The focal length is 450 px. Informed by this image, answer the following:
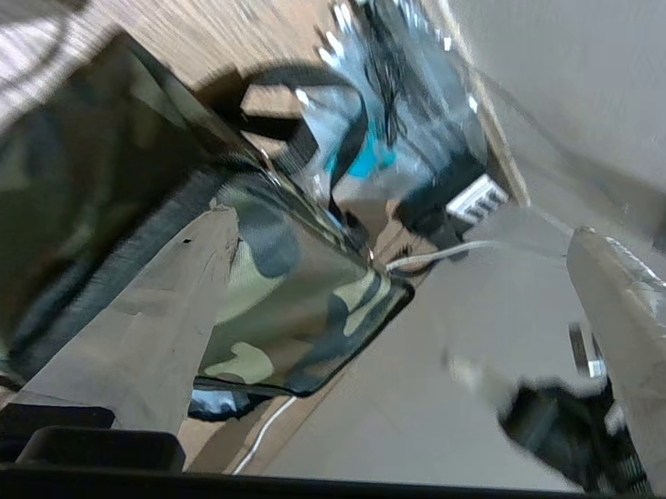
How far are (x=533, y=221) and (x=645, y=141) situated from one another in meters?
0.456

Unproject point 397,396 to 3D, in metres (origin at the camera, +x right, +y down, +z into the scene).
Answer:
(0.120, 0.272, 0.821)

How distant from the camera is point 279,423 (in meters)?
0.895

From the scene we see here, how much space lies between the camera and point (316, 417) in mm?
917

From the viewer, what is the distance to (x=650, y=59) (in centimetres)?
27.8

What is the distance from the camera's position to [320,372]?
43.8 cm

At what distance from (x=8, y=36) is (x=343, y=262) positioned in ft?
0.906

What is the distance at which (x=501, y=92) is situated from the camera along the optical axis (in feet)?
1.582

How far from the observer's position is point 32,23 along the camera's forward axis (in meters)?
0.328

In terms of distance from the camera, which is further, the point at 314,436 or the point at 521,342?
the point at 314,436

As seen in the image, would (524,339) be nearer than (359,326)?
No

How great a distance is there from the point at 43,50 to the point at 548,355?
0.725 meters

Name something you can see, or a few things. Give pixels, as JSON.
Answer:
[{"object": "bag", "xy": [91, 187]}]

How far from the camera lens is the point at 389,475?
777 mm

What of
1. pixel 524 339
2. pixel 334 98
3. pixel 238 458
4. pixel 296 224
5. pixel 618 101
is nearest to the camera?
pixel 296 224

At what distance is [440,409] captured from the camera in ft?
2.503

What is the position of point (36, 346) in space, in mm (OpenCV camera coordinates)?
(-161, 53, 254)

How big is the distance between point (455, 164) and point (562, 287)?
0.949ft
